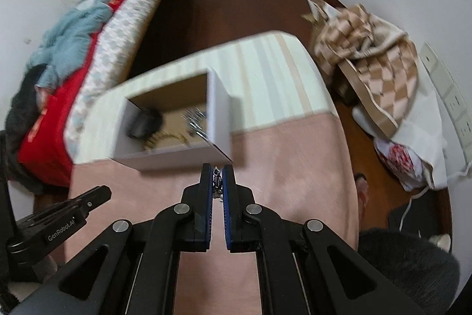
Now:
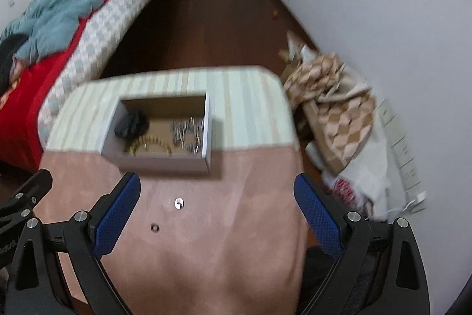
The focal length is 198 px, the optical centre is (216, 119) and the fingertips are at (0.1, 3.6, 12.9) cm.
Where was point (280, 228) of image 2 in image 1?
[323, 218]
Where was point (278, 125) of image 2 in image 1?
[307, 91]
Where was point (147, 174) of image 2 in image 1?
[166, 173]
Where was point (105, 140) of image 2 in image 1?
[117, 143]
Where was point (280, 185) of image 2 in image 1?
[319, 163]
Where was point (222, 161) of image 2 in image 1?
[244, 145]
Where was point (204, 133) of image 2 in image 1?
[211, 115]
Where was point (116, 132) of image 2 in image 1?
[127, 133]
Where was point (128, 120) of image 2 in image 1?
[141, 118]
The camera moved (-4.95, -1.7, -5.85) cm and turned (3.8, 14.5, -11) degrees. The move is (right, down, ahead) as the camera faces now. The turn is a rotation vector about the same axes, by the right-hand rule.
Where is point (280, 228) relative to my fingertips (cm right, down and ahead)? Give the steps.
In image 1: (323, 218)
Lens distortion: too large to triangulate
Depth by eye: about 26.3 cm
Right of the camera: about 9.9 cm
Down from the camera: about 17.0 cm
Offset = (right, down, depth) - fingertips = (9.9, 17.0, 26.3) - (0.1, 3.6, 12.9) = (9.8, 13.4, 13.4) cm
Between the fingers? no
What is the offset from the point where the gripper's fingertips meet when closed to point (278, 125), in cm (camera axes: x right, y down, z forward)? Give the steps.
In image 1: (307, 91)
Lens distortion: too large to triangulate
Depth by eye: about 36.6 cm
Right of the camera: about 11.9 cm
Down from the camera: about 1.3 cm
Offset = (right, down, depth) - fingertips = (11.9, 1.3, 36.6) - (0.1, 3.6, 12.9) = (11.8, -2.3, 23.7) cm
Between the fingers? no
